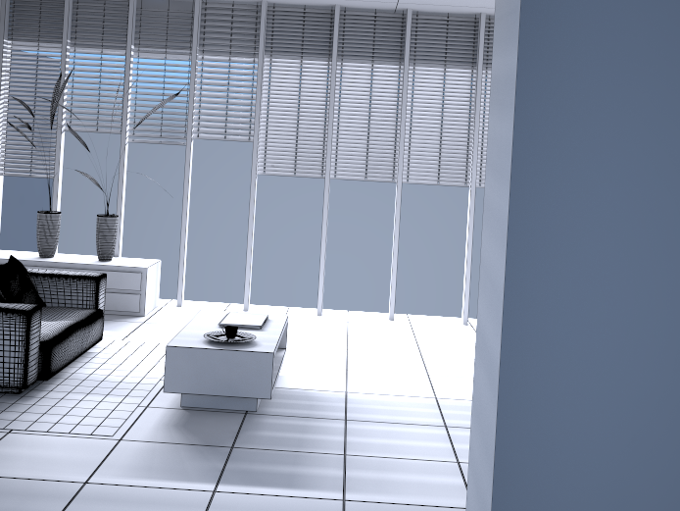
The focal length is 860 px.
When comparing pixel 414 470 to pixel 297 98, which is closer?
pixel 414 470

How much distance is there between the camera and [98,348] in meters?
6.72

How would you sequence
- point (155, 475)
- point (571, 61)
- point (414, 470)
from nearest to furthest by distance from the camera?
point (571, 61) → point (155, 475) → point (414, 470)

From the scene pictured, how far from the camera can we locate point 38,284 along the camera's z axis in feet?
21.9

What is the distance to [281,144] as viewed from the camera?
853cm

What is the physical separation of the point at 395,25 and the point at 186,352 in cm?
447

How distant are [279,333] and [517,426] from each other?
11.7 ft

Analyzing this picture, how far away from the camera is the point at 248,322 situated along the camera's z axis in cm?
599

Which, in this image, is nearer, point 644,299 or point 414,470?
point 644,299

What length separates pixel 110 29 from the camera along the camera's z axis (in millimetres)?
8408

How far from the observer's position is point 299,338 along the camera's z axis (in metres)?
7.51

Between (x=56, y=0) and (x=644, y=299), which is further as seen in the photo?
(x=56, y=0)

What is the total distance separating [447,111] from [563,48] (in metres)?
6.32

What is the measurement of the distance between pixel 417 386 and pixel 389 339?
150 cm

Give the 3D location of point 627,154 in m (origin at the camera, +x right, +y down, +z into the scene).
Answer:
(0.75, -0.26, 2.25)

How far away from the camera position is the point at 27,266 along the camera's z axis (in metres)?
7.97

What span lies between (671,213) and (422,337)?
565cm

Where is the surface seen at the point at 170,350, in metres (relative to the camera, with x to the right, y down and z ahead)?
(-1.02, 0.56, 5.28)

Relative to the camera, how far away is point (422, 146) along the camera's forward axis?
8.51 metres

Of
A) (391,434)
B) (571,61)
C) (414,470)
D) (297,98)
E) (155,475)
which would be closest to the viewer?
(571,61)

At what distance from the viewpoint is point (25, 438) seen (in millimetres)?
4703

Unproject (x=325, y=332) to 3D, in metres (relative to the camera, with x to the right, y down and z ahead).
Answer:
(-0.13, 0.68, 7.82)

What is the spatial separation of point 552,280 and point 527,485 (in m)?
0.54
